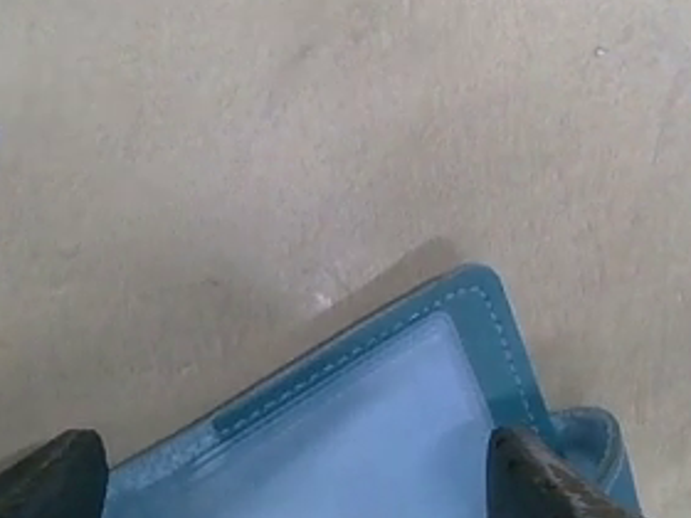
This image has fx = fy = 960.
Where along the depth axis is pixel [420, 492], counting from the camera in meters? 0.175m
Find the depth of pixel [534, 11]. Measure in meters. 0.181m
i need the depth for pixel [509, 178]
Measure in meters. 0.186m
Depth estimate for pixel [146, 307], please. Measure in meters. 0.157m
